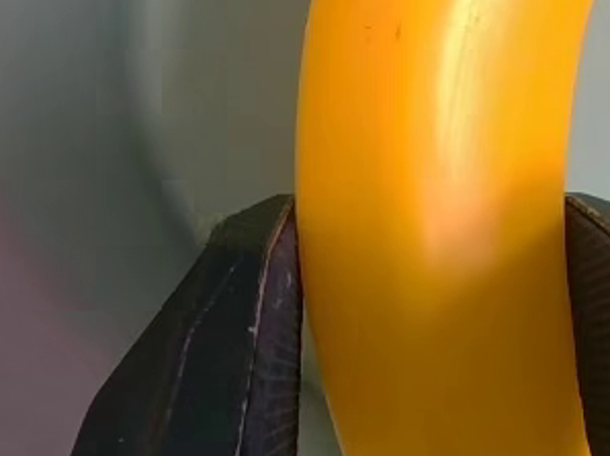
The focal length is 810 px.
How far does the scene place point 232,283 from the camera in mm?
79

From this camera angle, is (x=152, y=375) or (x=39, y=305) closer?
(x=152, y=375)

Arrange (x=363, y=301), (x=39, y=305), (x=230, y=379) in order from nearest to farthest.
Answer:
(x=230, y=379) → (x=363, y=301) → (x=39, y=305)

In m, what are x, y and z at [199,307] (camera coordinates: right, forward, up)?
(-0.010, 0.076, -0.007)

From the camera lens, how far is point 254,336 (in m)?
0.07

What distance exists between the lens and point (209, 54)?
12.9 cm

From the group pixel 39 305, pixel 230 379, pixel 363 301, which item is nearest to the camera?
pixel 230 379

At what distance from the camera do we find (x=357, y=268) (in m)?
0.09

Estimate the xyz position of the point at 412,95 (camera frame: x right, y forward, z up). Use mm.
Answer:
(12, 87, 15)

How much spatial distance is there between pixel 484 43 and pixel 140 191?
2.44 inches

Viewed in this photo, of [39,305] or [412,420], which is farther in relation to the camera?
[39,305]

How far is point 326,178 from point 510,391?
31mm

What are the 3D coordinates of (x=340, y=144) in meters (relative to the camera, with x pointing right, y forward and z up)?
(0.004, 0.090, 0.009)

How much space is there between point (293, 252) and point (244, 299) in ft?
0.06

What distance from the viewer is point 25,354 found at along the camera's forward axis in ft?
0.42

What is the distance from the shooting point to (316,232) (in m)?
0.09

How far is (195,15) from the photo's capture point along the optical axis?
0.13 meters

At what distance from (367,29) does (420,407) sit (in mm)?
42

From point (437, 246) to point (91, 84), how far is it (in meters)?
0.07

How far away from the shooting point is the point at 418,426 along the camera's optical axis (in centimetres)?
8.8

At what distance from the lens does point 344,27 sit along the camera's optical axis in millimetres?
91

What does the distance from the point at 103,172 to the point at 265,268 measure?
0.06 meters

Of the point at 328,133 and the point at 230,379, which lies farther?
the point at 328,133
